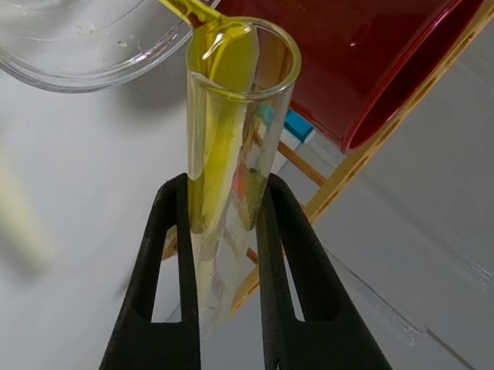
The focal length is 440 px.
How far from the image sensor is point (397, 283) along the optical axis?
1.656 feet

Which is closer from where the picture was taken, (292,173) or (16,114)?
(16,114)

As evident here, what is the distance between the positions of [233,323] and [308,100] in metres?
0.483

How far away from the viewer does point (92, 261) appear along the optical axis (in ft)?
0.964

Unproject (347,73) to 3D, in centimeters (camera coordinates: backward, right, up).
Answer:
(-15.9, 3.4, 3.8)

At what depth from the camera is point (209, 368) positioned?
2.064ft

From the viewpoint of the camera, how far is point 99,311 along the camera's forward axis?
389mm

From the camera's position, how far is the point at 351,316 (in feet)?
0.312

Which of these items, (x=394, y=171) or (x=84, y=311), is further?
(x=394, y=171)

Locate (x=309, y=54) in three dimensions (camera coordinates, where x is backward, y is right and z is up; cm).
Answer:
(-16.6, 2.2, 4.7)

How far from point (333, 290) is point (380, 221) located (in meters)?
0.423

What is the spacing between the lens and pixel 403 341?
0.509 meters

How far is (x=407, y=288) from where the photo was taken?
1.642 feet

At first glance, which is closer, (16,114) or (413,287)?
(16,114)

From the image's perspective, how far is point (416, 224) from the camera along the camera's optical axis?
490 millimetres

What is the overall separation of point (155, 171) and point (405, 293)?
346 millimetres

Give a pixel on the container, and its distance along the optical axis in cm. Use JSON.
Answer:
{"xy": [40, 58], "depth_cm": 14.4}

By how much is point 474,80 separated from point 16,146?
430mm
